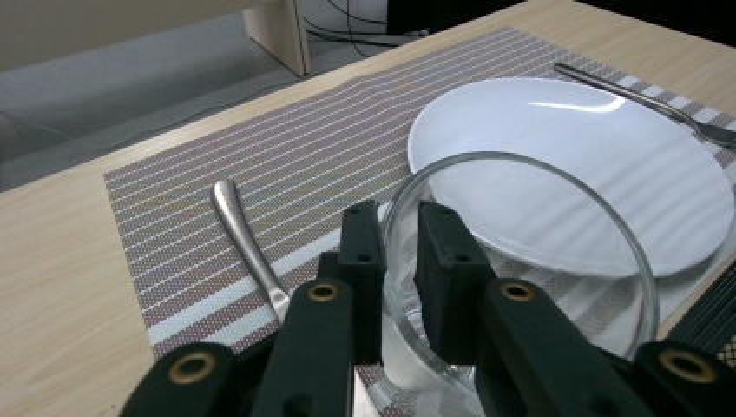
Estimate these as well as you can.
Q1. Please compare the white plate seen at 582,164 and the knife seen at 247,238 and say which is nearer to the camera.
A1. The knife.

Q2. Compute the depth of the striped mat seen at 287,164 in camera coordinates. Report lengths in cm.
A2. 28.4cm.

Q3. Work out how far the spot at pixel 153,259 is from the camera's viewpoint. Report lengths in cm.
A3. 22.8cm.

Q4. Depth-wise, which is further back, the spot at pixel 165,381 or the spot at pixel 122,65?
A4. The spot at pixel 122,65.

